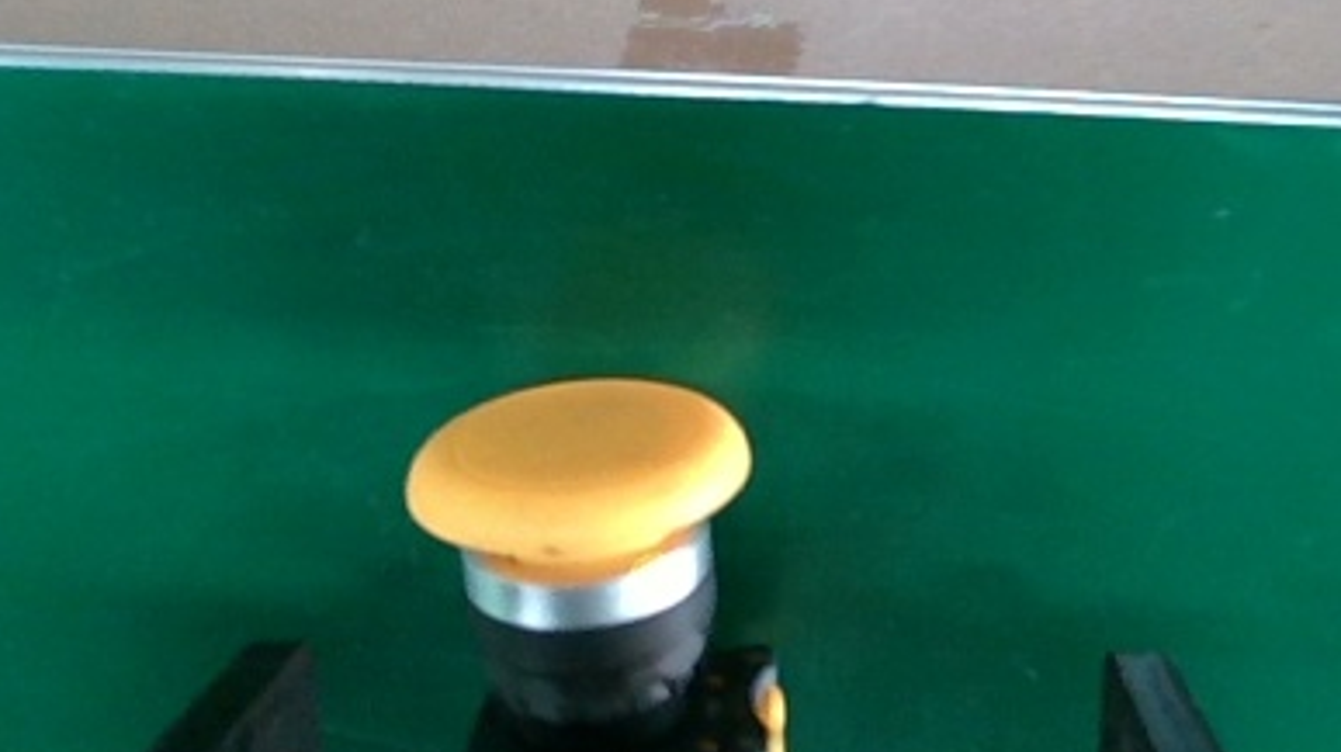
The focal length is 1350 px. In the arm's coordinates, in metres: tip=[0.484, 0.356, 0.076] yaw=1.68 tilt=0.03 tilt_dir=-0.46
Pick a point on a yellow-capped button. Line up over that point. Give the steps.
Yellow-capped button: at (587, 694)
Spot straight below the gripper: (721, 687)
Offset right in the image ≈ -0.012 m
Offset up in the image ≈ 0.009 m
Image right, in the arm's axes = (cos(yaw), sin(yaw)) = (cos(1.68), sin(1.68)) = (-0.109, 0.994)
Image up, in the arm's axes = (-sin(yaw), cos(yaw)) = (-0.994, -0.109)
Move = offset right × image right + offset up × image up = -0.012 × (-0.109, 0.994) + 0.009 × (-0.994, -0.109) = (-0.008, -0.013) m
Goal = tip + move = (0.484, 0.356) + (-0.008, -0.013) = (0.476, 0.343) m
Length of the move = √((-0.008)² + (-0.013)²) = 0.015 m
Lined up already (within 0.02 m)? 0.015 < 0.02, so yes
